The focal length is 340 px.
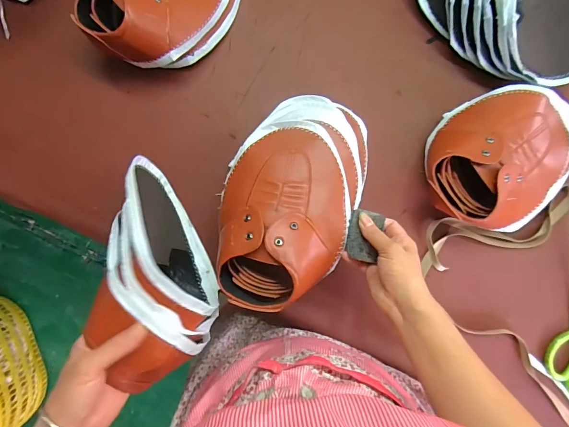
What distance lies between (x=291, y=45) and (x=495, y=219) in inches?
16.59

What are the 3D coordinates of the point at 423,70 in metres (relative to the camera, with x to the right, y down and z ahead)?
(0.236, -0.243, 0.576)

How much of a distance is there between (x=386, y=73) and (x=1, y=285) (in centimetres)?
160.2

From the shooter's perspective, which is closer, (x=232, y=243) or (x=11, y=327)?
(x=232, y=243)

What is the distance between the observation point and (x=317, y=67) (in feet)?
1.87

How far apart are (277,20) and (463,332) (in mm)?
605

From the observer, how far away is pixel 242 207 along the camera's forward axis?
0.45m

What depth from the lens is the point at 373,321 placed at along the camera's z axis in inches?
21.55

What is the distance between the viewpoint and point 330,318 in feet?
1.85

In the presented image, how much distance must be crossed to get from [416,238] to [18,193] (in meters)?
0.69

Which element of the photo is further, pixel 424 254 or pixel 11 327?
pixel 11 327

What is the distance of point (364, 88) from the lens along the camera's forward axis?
0.56 metres

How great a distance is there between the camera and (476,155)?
18.73 inches

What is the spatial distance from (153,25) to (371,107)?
1.194 feet

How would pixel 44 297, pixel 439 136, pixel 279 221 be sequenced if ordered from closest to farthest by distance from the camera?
pixel 279 221, pixel 439 136, pixel 44 297

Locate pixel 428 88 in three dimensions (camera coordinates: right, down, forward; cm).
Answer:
(24.4, -21.1, 57.6)

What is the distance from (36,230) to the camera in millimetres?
1330

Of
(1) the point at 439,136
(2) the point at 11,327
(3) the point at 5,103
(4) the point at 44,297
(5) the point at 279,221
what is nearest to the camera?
(5) the point at 279,221

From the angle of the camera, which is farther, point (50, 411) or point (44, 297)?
point (44, 297)

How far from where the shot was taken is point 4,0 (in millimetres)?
604

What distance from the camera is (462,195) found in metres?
0.49

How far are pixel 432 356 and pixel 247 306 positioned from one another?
0.702ft

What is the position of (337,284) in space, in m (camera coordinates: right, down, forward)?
(0.089, 0.118, 0.568)
